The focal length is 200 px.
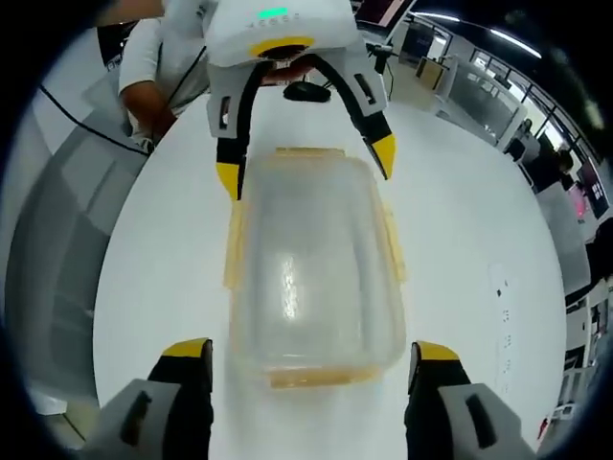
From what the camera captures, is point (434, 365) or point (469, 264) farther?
point (469, 264)

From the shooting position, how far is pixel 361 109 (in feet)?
0.381

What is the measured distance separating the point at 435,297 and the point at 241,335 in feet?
0.696

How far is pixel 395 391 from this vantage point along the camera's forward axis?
0.497 feet

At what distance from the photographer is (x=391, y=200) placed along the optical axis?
0.814 feet

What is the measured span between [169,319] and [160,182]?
20.3 cm

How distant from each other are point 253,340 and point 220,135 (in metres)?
0.170

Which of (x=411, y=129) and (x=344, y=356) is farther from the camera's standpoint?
(x=411, y=129)

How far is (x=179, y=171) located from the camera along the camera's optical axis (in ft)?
0.811

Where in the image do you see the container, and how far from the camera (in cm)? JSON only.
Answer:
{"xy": [312, 259], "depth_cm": 19.5}

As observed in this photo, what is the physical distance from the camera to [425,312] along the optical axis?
0.619 ft

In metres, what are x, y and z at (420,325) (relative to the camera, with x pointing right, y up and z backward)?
(0.124, -0.089, -0.183)

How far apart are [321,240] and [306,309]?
71mm

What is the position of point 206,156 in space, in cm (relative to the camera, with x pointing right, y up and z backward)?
(-15.5, 13.4, -26.1)

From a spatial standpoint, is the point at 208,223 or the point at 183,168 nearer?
the point at 208,223

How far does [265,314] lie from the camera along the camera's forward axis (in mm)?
166

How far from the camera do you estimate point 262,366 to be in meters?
0.147

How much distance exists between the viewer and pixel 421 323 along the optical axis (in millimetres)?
183
